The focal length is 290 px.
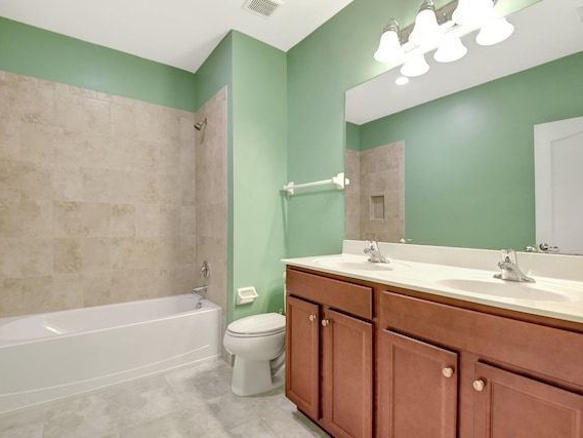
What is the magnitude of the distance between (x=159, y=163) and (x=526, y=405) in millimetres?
2948

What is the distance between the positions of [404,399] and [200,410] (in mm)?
1253

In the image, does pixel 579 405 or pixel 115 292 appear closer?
pixel 579 405

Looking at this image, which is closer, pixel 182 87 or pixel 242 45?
pixel 242 45

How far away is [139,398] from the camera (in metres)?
1.90

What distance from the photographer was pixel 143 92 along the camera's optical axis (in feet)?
8.99

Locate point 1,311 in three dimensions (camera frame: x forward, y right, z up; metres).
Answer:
(2.23, -2.09, -0.67)

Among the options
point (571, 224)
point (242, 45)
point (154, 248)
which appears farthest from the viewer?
point (154, 248)

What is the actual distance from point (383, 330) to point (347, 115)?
4.59 feet

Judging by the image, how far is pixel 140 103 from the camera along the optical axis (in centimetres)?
272

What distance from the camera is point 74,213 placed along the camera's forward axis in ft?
8.07

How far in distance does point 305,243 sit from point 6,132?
2320 millimetres

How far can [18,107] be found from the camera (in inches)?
89.6

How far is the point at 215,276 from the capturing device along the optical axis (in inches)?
98.7

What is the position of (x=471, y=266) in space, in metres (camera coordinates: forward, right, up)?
(1.34, 0.85, -0.22)

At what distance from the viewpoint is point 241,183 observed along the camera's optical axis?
88.9 inches

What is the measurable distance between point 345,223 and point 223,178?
1036mm

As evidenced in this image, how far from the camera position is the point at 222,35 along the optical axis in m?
2.34

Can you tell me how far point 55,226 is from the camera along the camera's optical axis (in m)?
2.40

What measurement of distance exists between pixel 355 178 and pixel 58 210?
90.8 inches

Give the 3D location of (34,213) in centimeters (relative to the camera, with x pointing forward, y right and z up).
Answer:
(232, -193, 4)

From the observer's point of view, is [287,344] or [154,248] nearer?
[287,344]

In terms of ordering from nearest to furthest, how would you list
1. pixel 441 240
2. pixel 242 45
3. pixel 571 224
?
pixel 571 224, pixel 441 240, pixel 242 45
